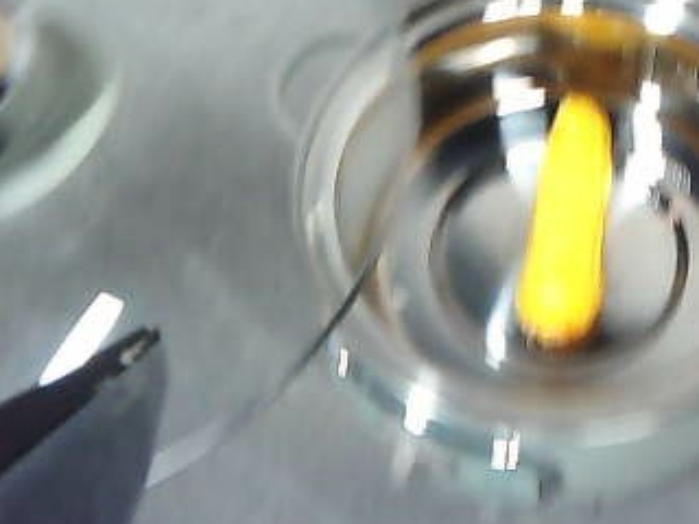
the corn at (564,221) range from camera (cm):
46
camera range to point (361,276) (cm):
44
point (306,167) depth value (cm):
45
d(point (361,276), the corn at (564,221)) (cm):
10
